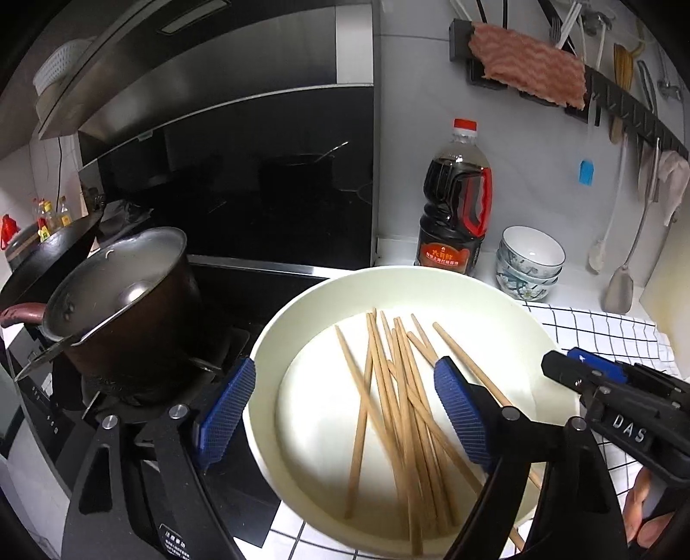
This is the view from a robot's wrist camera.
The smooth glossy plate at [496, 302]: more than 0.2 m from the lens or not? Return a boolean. True
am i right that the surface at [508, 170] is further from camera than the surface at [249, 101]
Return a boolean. True
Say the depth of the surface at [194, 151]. About 0.361 m.
